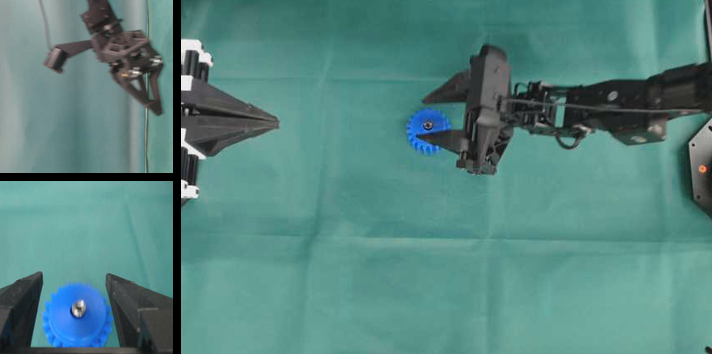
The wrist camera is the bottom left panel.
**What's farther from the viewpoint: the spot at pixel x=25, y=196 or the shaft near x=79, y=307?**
spot at pixel x=25, y=196

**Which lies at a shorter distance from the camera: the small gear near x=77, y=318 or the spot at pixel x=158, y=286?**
small gear near x=77, y=318

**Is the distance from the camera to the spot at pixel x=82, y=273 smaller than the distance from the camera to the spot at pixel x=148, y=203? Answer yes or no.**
yes

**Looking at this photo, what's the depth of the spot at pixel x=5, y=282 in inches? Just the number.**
9.9

